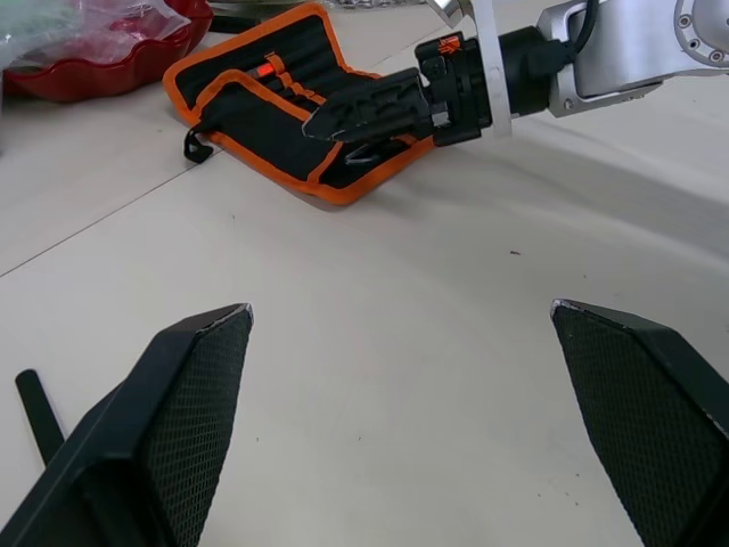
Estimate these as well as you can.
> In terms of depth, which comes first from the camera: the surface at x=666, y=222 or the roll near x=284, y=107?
the surface at x=666, y=222
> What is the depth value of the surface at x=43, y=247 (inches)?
11.0in
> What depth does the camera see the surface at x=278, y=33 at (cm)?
39.1cm
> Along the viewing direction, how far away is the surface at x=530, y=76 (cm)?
24.6cm
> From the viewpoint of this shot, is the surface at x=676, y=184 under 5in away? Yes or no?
no
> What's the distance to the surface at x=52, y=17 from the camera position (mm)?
364mm
